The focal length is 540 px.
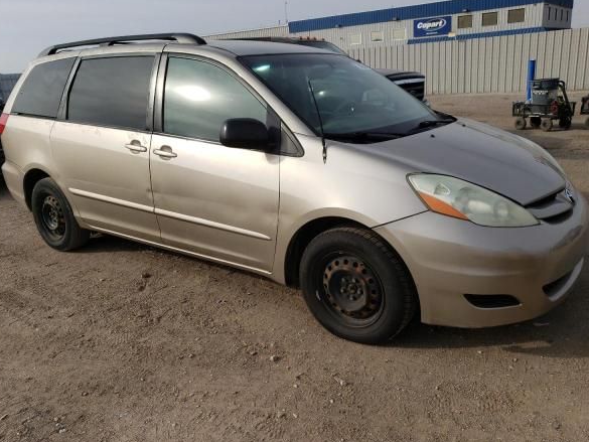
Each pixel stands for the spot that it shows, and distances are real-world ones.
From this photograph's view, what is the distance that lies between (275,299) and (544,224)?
186 centimetres

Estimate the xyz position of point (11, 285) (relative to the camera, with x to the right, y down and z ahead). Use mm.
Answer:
(-2301, 524, 4372)

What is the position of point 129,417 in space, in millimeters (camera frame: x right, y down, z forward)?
(-815, 969, 2667)

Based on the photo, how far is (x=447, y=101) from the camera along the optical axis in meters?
20.2

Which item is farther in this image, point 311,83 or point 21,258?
point 21,258

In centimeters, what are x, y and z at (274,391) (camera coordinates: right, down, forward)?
(-11, 89, 283)

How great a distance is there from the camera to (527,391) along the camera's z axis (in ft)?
8.89

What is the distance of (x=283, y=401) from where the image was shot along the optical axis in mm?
2745

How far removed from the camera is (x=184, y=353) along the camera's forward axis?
3222 millimetres

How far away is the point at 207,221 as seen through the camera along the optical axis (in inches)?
143

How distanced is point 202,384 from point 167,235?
1.39 m

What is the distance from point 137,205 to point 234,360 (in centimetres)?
155

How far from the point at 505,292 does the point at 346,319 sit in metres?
0.92

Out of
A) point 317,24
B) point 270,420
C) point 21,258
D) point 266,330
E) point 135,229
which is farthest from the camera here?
point 317,24

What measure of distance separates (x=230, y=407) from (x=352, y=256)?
1.04 m

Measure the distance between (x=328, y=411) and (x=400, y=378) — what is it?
1.54ft

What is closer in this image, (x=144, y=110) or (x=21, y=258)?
(x=144, y=110)

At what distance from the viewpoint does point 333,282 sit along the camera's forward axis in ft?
10.5

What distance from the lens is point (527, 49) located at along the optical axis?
67.8ft

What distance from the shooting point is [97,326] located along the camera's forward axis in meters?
3.61

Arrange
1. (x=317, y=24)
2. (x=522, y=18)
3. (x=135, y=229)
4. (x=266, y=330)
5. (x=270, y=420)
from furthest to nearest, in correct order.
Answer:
(x=317, y=24)
(x=522, y=18)
(x=135, y=229)
(x=266, y=330)
(x=270, y=420)

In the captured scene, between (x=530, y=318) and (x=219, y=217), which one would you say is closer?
(x=530, y=318)

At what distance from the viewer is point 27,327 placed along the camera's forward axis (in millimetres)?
3651
